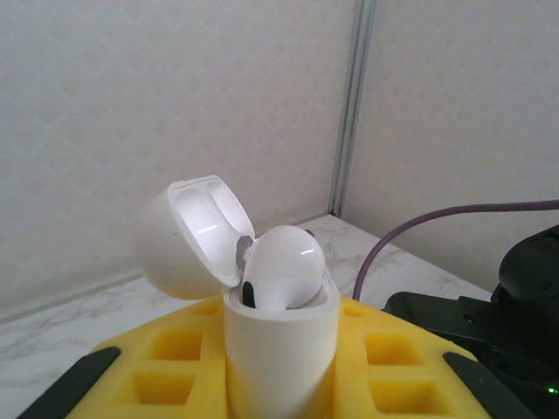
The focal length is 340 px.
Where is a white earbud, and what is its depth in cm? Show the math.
Position in the image: (286, 265)
Opposite edges: (244, 267), (325, 267)
Apparent size = 325 - 244 = 81 px
Actual size ≈ 1.5 cm
Distance = focal length * actual size / apparent size = 340 * 1.5 / 81 = 6.3 cm
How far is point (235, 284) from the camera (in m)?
0.061
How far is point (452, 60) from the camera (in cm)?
69.2
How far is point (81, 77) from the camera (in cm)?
47.9
